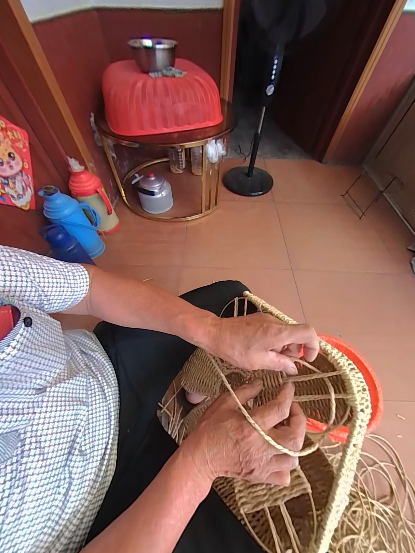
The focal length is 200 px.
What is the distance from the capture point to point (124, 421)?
1.151 feet

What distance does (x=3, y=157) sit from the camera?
725 mm

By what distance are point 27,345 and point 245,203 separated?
1.365 meters

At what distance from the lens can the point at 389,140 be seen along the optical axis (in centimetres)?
155.3

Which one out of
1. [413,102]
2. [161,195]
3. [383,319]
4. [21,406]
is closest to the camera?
[21,406]

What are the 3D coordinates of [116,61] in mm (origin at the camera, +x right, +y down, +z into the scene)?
(-417, -989, 923)

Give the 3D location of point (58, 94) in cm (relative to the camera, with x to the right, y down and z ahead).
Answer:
(-55.8, -68.1, 75.1)

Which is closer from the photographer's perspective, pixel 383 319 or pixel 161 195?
pixel 383 319

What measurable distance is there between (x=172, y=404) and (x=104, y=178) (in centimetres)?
121.9

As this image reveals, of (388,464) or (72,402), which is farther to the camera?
(388,464)

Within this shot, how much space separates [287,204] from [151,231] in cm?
91.6

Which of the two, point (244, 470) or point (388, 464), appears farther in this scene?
point (388, 464)

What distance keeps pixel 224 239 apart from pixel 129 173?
2.810 feet

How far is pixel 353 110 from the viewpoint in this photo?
4.843 feet

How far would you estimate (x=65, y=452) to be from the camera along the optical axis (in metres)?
0.260

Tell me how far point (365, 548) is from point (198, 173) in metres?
1.864

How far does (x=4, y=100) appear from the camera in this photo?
2.321 feet

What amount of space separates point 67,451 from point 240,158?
1.871 metres

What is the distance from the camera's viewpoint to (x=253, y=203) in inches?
54.57

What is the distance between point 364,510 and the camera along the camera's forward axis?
543mm

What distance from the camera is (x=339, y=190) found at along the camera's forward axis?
143.5cm

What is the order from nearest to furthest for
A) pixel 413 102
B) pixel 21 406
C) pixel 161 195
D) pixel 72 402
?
pixel 21 406 → pixel 72 402 → pixel 161 195 → pixel 413 102

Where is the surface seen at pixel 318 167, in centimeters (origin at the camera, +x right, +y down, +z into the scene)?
(85.5, -83.8, 154.3)
